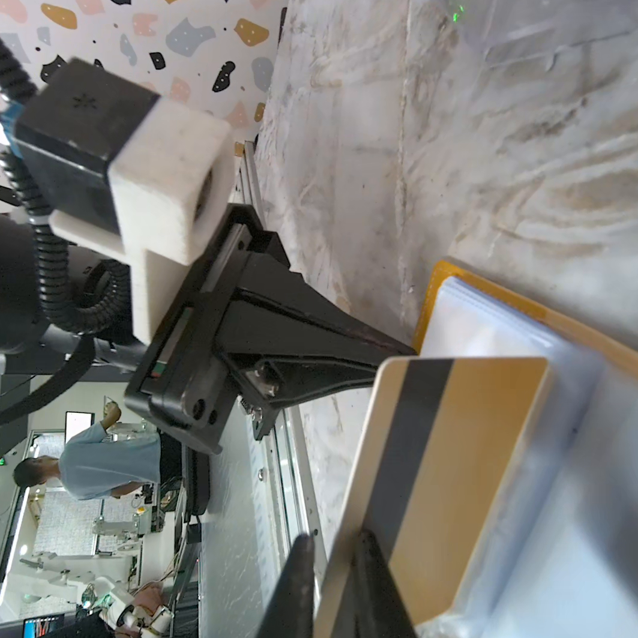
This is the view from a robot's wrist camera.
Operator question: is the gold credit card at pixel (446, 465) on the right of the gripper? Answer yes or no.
yes
